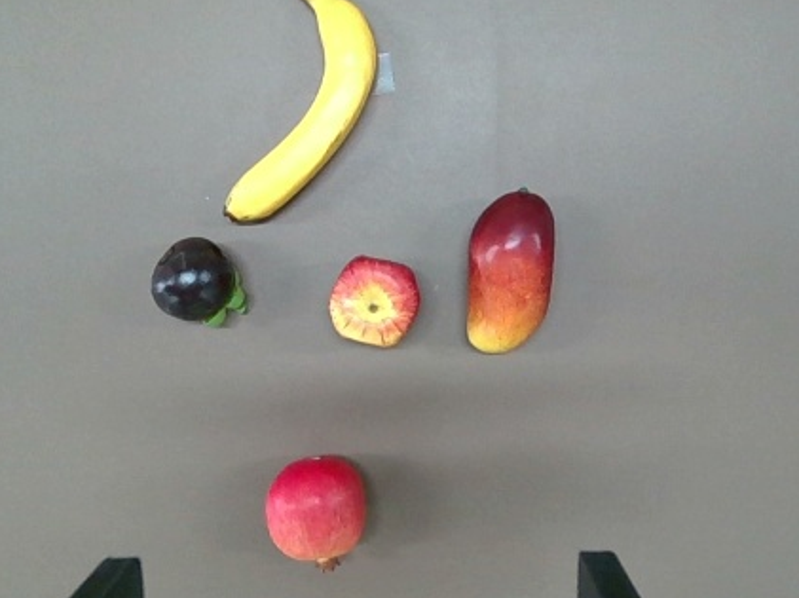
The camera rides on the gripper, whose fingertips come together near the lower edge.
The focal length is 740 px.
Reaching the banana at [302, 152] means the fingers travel 0.072 metres to the left, 0.132 metres up and 0.397 metres forward.
